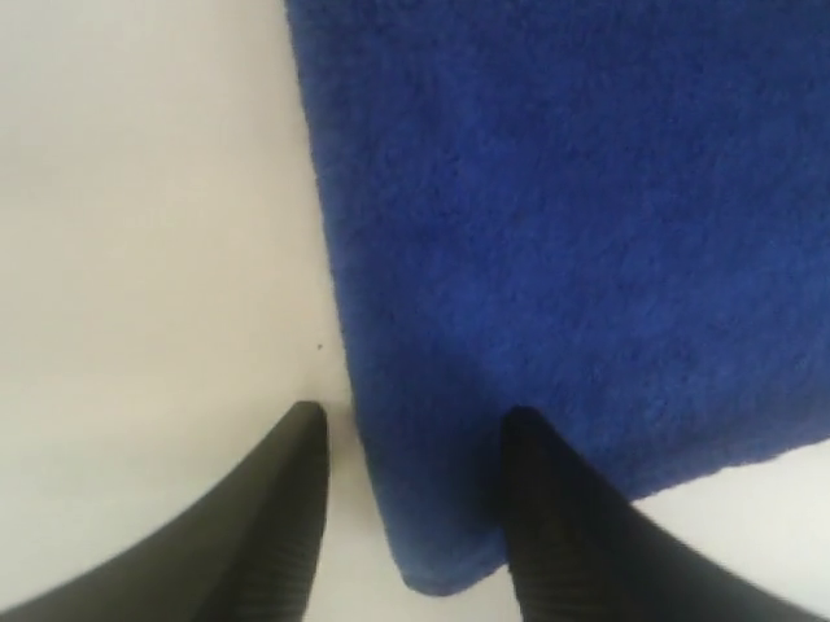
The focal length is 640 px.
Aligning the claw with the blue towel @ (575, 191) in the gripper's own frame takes 1.3 inches right and 1.8 inches up.
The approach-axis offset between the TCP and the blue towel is 0.8 inches.
